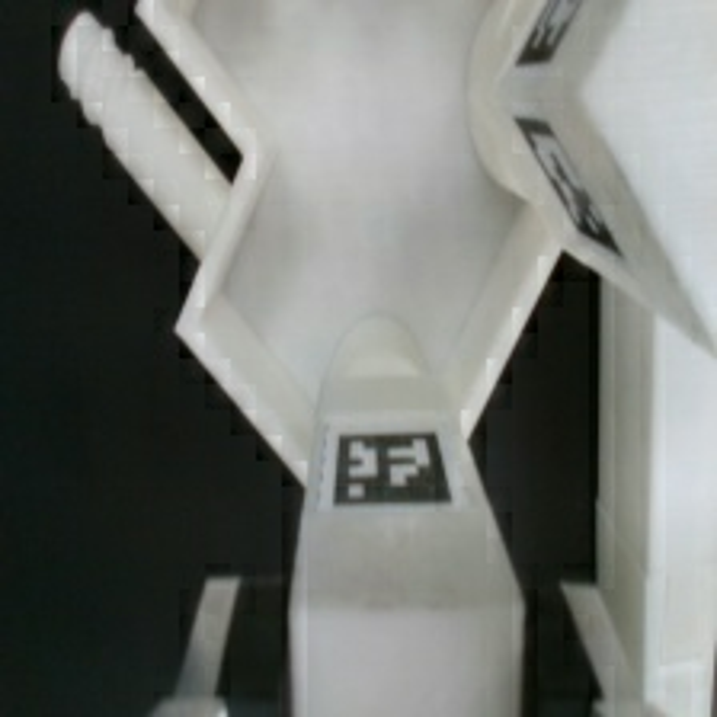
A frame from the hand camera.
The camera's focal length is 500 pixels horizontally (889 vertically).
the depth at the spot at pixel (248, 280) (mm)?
Approximately 156 millimeters.
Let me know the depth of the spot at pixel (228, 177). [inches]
Around 6.0 inches.
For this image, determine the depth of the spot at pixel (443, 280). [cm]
I'd estimate 15.8 centimeters.
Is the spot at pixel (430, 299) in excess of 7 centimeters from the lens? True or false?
true
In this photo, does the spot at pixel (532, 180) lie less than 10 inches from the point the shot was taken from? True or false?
true
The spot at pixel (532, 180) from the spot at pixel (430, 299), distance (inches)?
It's about 1.8 inches.
